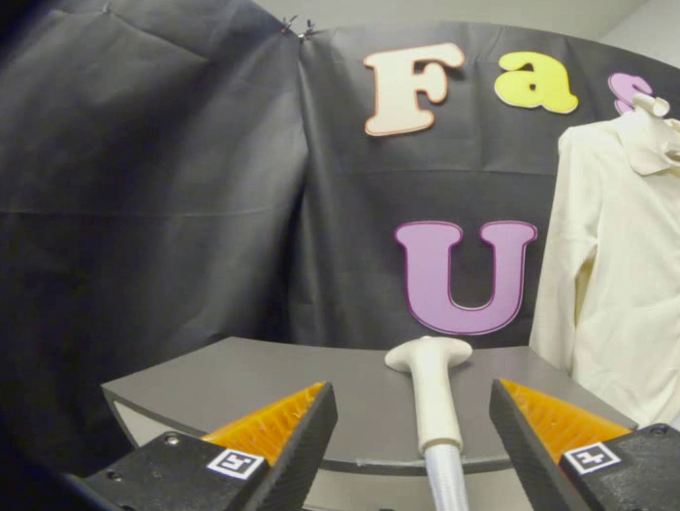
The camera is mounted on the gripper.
**Question:** I'm trying to tell which is farther from the camera, point <489, 166> or the grey table near <257, 381>.
A) the grey table near <257, 381>
B) point <489, 166>
**Answer:** B

**Question:** I'm trying to tell which is farther from the camera, point <252, 156> or the cream buttoned shirt near <654, 279>.
A) the cream buttoned shirt near <654, 279>
B) point <252, 156>
**Answer:** B

**Question:** I'm trying to tell which is farther from the camera, the garment steamer near <434, 395> or point <623, 65>.
A) the garment steamer near <434, 395>
B) point <623, 65>
**Answer:** B

**Question:** I'm trying to tell which is farther from the camera, point <449, 313> or point <430, 419>.
A) point <430, 419>
B) point <449, 313>
**Answer:** B

